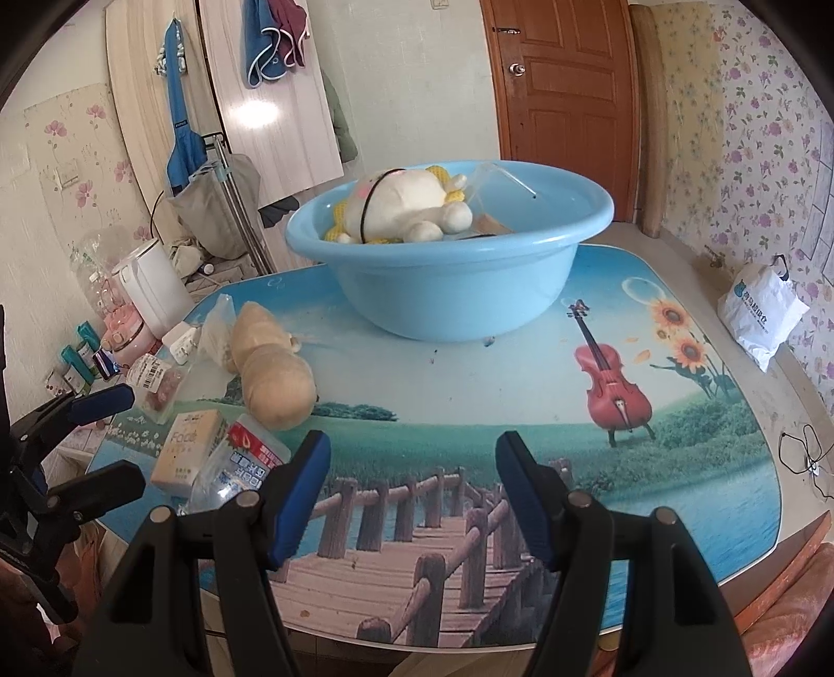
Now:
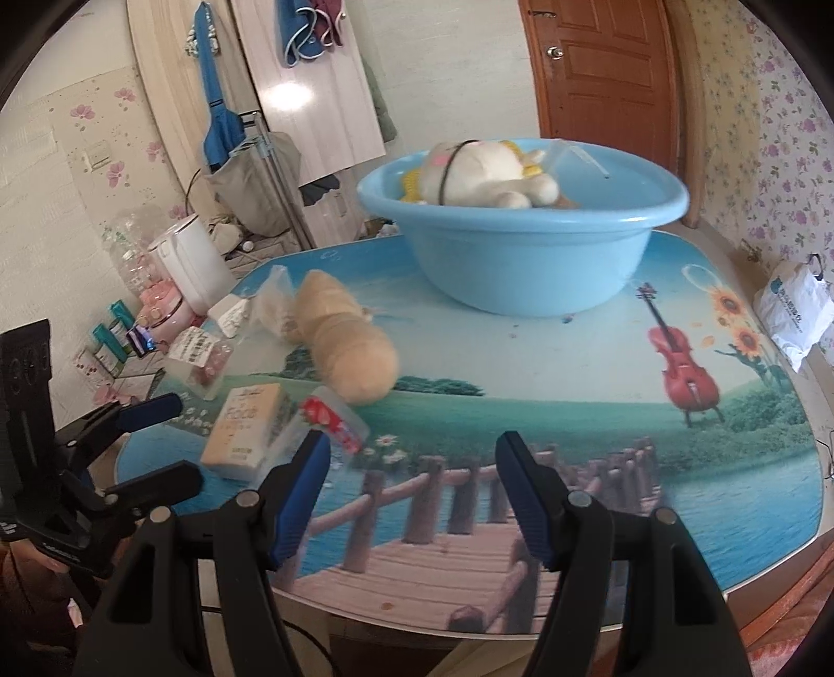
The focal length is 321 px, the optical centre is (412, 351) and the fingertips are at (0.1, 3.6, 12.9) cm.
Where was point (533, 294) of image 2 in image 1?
[450, 320]
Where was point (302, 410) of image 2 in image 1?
[227, 435]
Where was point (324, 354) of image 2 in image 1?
[248, 384]
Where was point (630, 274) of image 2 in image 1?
[558, 292]
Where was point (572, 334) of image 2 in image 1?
[492, 357]
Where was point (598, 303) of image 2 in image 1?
[523, 323]
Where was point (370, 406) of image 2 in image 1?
[292, 432]
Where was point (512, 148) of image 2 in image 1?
[438, 174]
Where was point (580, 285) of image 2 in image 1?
[500, 308]
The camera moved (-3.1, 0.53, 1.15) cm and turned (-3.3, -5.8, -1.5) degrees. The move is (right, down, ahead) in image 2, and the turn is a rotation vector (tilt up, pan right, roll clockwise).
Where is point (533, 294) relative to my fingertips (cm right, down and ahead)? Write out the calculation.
In image 1: (450, 320)
Lens distortion: too large to triangulate
Depth: about 18.4 cm
Right of the camera: about 7.4 cm
Down from the camera: about -3.5 cm
Offset = (right, down, depth) - fingertips = (7.4, -3.5, 18.4) - (0.1, 3.6, 12.9) = (7.3, -7.1, 5.5) cm
Between the fingers? no
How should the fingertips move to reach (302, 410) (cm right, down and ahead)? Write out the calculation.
In image 1: (227, 435)
Lens distortion: too large to triangulate
Depth: about 14.6 cm
Right of the camera: about -5.3 cm
Down from the camera: about 2.8 cm
Offset = (right, down, depth) - fingertips = (-5.3, 2.8, 14.6) - (0.1, 3.6, 12.9) = (-5.4, -0.8, 1.7) cm
Between the fingers? no
